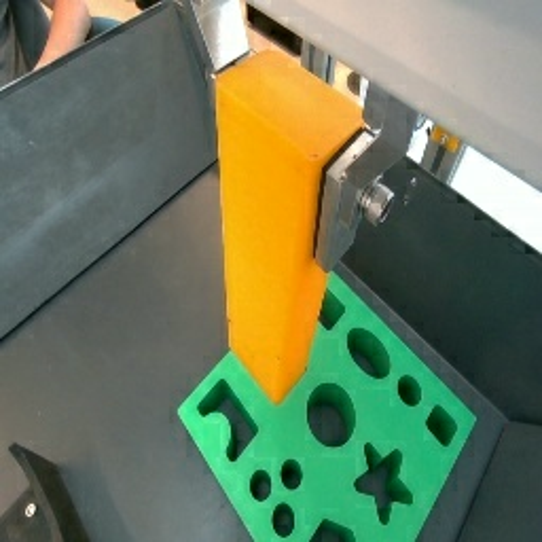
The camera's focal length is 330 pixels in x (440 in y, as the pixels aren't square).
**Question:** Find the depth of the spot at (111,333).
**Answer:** Approx. 45.3 centimetres

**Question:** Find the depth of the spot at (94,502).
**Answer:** Approx. 36.2 centimetres

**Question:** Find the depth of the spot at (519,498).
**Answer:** Approx. 33.0 centimetres

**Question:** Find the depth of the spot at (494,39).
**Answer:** Approx. 5.7 centimetres

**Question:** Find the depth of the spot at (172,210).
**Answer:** Approx. 54.8 centimetres

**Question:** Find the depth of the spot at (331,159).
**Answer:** Approx. 10.6 centimetres

